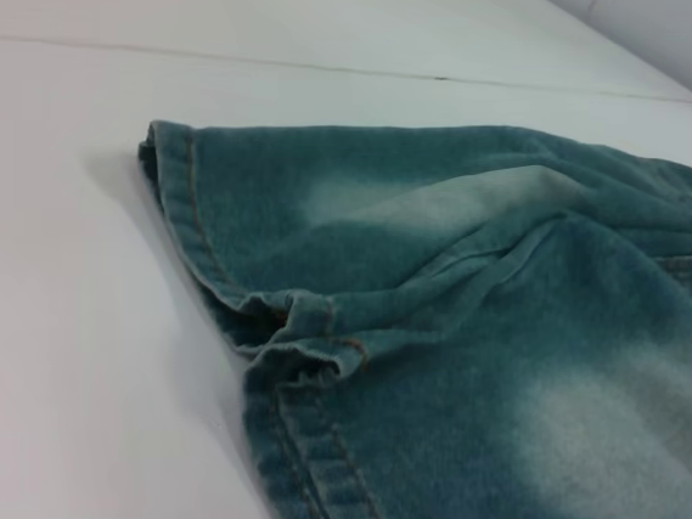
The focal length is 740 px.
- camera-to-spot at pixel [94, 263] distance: 29.9 cm
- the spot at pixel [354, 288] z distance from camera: 32.4 cm
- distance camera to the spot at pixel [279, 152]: 39.8 cm
